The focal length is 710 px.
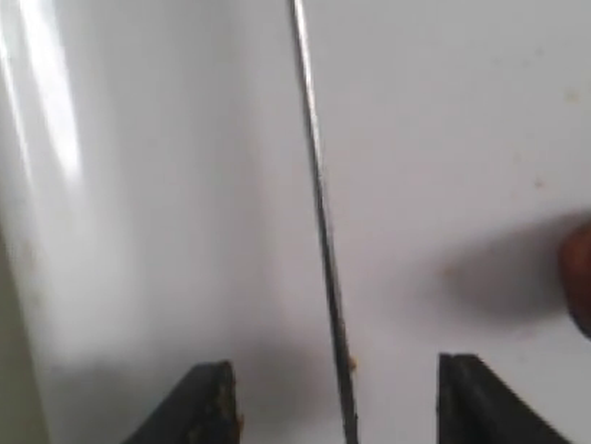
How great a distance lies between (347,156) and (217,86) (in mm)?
26

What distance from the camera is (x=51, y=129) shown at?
0.404 feet

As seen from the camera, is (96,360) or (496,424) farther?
(96,360)

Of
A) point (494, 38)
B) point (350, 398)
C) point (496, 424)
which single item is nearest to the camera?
point (496, 424)

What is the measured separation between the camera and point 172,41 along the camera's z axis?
12.1 centimetres

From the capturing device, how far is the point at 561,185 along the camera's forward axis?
125mm

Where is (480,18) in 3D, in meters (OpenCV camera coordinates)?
(0.031, -0.034, 0.118)

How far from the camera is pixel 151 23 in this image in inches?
4.74

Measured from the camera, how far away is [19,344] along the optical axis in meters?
0.140

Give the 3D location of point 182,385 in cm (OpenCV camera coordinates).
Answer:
(-1.7, 2.4, 10.6)

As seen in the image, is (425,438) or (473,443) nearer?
(473,443)

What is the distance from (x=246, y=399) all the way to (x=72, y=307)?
0.037 metres

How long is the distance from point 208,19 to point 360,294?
5.6cm

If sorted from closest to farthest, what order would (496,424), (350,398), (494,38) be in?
(496,424)
(494,38)
(350,398)

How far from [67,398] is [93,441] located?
11 mm

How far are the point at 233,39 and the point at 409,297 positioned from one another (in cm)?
5.6

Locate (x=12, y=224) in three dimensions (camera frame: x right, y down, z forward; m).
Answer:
(-0.049, 0.000, 0.125)

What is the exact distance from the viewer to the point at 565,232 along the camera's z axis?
128 millimetres

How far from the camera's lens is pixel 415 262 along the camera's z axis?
131 millimetres

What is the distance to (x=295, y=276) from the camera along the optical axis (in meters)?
0.132

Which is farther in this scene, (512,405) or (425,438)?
(425,438)

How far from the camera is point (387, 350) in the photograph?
136 mm
